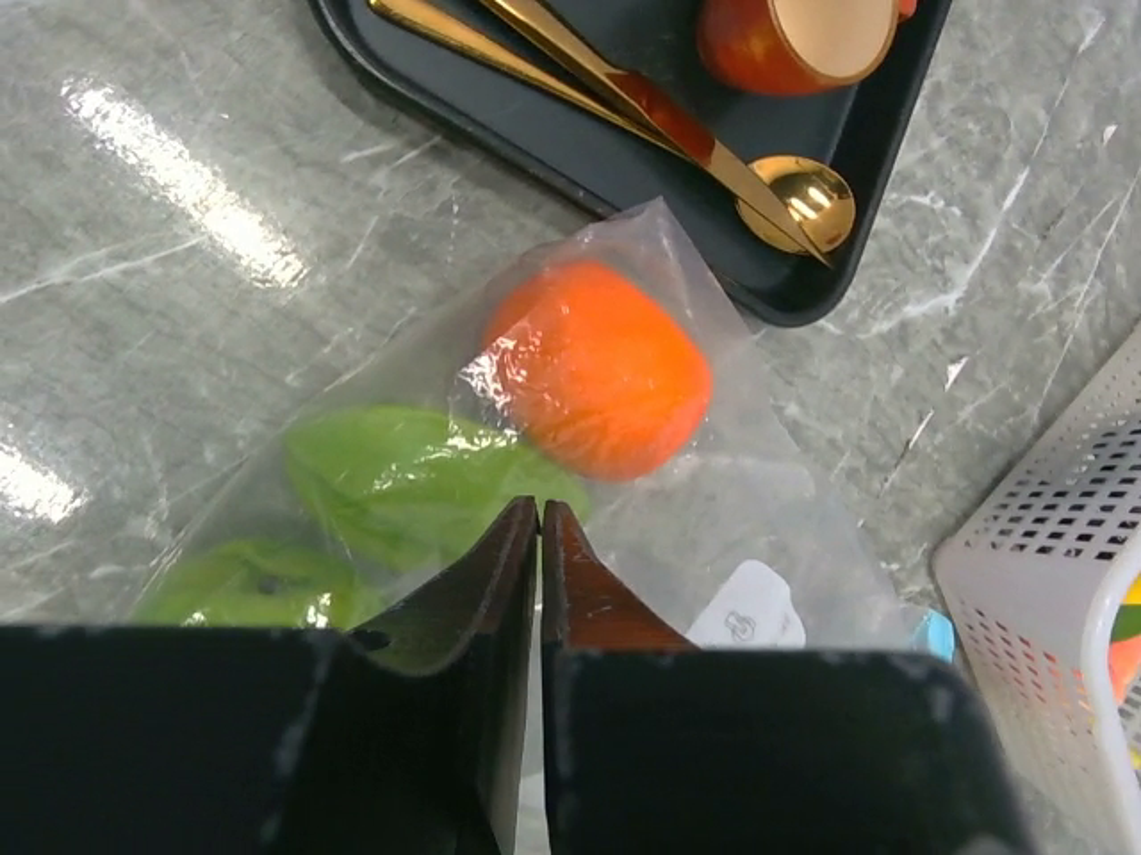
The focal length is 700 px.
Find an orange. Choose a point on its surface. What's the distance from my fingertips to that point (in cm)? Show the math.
Where the fingertips would meet: at (540, 515), depth ≈ 14.9 cm
Orange: at (603, 382), depth ≈ 20.1 cm
Ahead = object depth - fingertip depth = 20.1 - 14.9 = 5.2 cm
Right of the fingertips ≈ 1.6 cm
Down from the fingertips ≈ -3.2 cm
Distance = √(ahead² + right² + down²) = √(5.2² + 1.6² + (-3.2)²) = 6.3 cm
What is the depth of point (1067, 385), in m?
0.438
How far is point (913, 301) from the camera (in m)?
0.360
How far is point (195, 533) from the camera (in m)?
0.216
